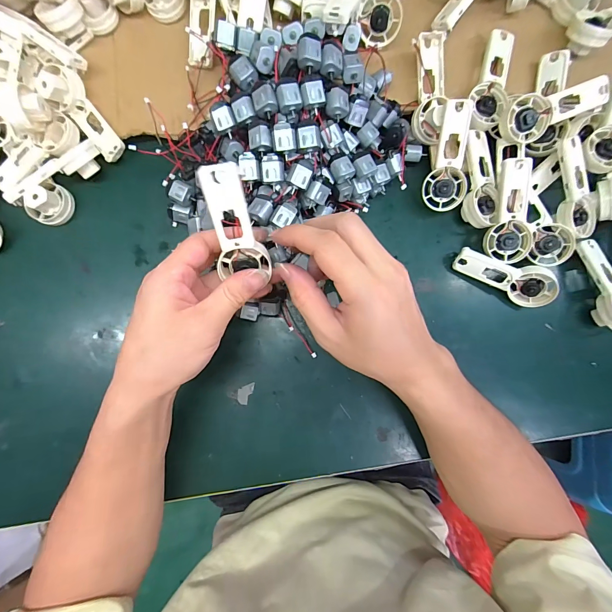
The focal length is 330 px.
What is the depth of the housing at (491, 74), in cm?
31.7
